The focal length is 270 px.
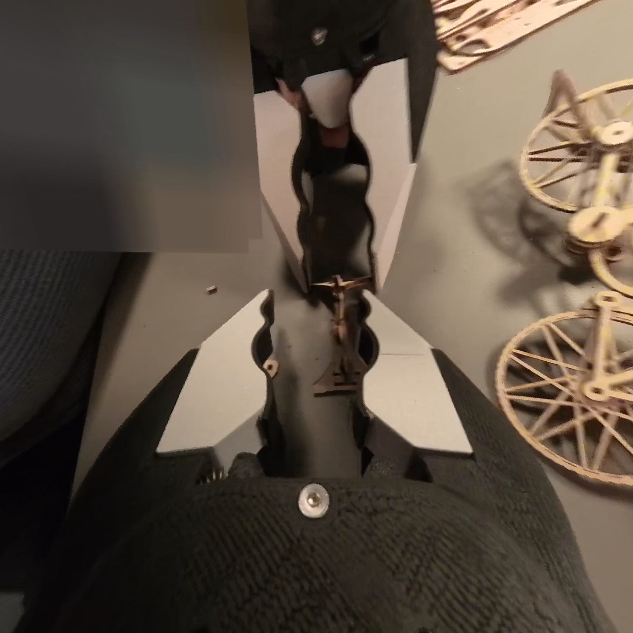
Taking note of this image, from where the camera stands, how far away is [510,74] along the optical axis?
0.19 metres

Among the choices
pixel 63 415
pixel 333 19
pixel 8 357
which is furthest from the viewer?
pixel 63 415

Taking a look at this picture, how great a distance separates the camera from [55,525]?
24.1 centimetres

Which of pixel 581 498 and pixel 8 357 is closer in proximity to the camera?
pixel 581 498

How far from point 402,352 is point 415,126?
4.08 inches

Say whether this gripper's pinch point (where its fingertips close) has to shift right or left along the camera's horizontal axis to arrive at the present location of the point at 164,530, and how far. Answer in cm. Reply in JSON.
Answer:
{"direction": "left", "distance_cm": 2.6}

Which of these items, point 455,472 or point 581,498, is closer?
point 455,472

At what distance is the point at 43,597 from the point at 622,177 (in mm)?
235

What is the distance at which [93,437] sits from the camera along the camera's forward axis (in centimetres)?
17.0

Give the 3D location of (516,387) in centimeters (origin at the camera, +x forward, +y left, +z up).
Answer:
(11.9, -8.9, -3.2)

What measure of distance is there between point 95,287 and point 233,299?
105 millimetres

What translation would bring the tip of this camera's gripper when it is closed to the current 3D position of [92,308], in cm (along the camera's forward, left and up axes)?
(4.0, 16.3, -0.8)

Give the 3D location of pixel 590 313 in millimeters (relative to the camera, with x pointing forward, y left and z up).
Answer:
(113, -117, 1)

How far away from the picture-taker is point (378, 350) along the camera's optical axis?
91mm

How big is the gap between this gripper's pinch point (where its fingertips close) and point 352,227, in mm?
59

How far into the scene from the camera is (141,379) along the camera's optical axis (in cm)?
17.7

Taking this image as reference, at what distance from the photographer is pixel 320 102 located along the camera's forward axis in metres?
0.14

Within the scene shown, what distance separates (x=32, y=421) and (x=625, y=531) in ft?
1.10

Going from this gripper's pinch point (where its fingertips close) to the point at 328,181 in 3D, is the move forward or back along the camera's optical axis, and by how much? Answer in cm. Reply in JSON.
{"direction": "forward", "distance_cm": 4.7}

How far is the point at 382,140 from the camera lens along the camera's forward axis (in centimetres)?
12.4

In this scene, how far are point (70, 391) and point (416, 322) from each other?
0.25m

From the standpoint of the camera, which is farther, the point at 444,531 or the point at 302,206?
the point at 302,206

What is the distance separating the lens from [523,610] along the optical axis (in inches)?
1.51

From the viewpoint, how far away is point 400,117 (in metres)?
0.12

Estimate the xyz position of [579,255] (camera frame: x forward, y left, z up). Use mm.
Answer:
(137, -136, 32)

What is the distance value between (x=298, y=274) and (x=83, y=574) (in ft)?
0.45

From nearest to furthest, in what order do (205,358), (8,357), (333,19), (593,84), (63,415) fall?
(205,358) < (333,19) < (8,357) < (593,84) < (63,415)
